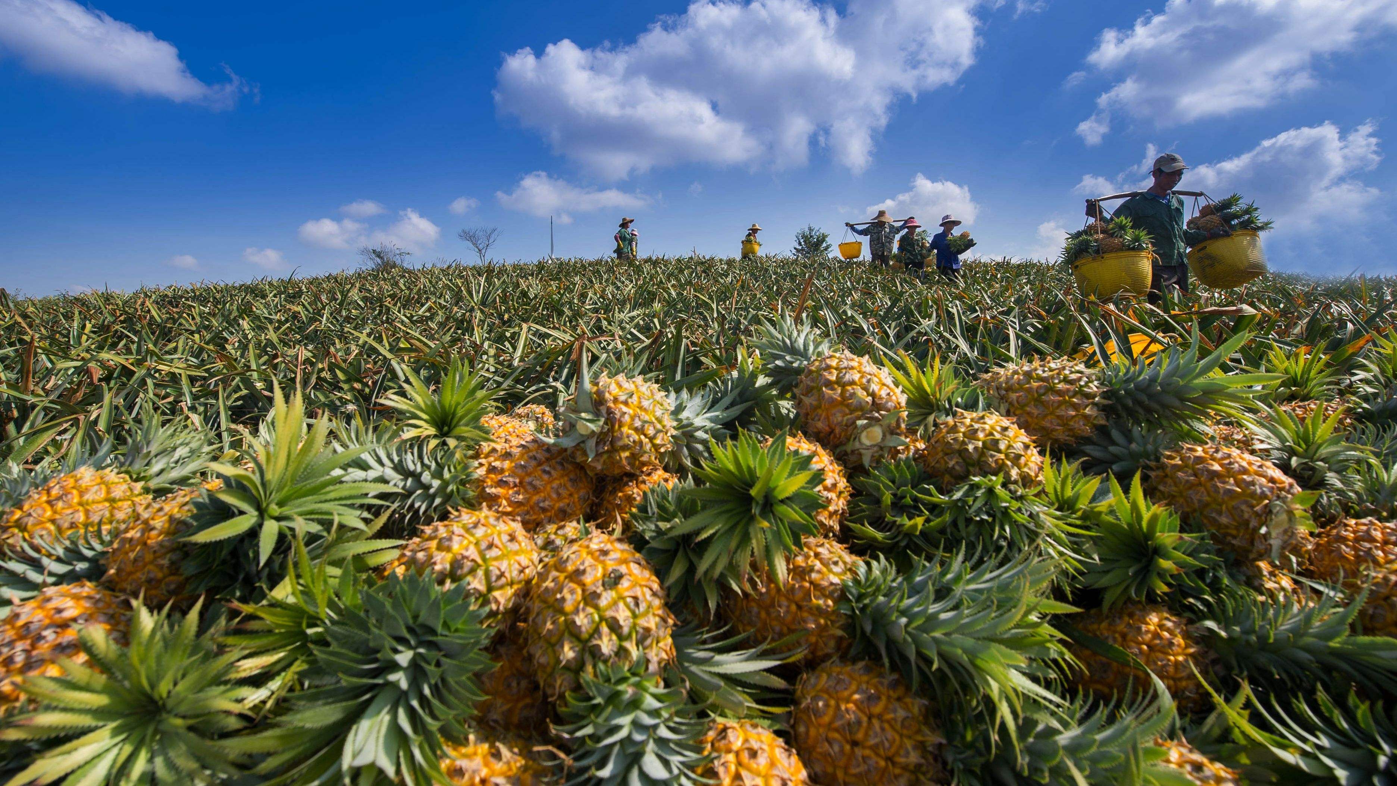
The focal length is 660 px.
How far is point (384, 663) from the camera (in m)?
1.017
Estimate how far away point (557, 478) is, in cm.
133.9
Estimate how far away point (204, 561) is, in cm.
115.4
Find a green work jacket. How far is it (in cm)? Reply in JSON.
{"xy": [1162, 226], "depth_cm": 404.2}
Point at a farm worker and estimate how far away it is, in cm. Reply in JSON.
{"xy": [1162, 225], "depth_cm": 403.9}
